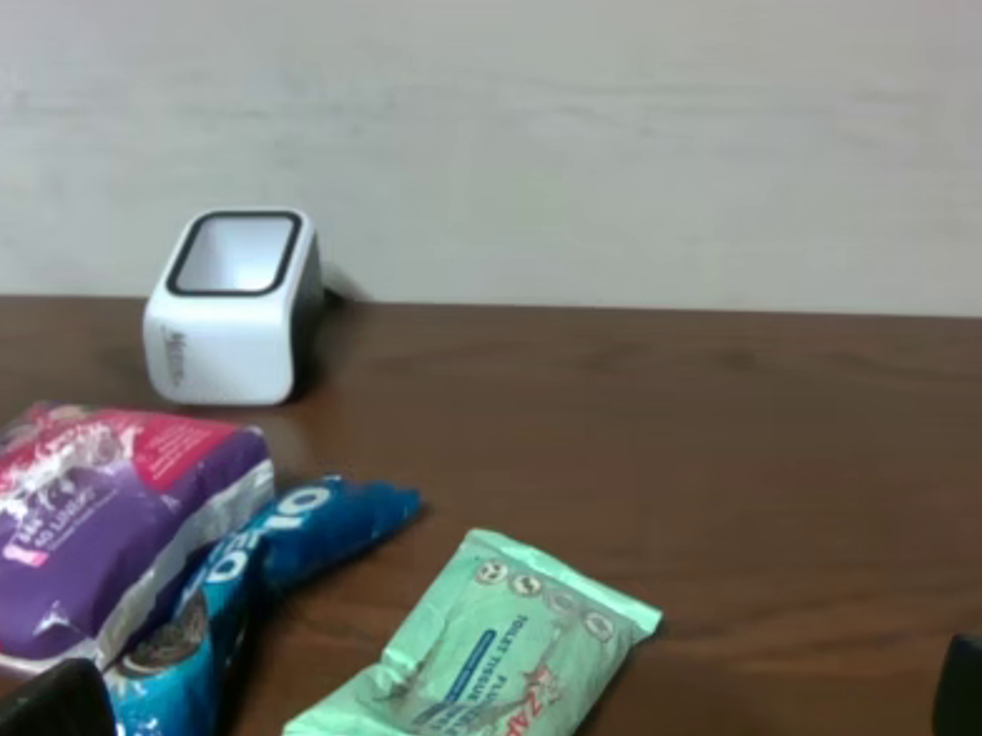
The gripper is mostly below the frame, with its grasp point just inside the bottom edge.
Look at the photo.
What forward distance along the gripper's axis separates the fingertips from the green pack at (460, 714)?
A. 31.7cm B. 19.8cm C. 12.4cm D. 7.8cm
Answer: C
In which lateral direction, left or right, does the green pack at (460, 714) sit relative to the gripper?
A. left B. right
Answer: A
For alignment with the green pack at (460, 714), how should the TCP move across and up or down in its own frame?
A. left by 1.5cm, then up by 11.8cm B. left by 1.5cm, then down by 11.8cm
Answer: B
